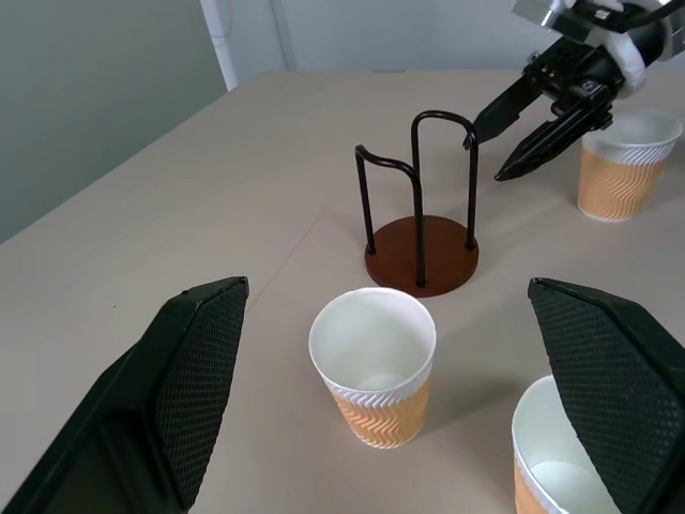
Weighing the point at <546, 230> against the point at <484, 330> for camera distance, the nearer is the point at <484, 330>.
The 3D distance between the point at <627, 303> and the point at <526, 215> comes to 37 cm.
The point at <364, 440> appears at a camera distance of 27 cm.
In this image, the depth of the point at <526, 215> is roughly 42 cm.
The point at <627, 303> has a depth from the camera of 8 cm.
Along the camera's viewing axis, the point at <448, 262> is 38 cm out.
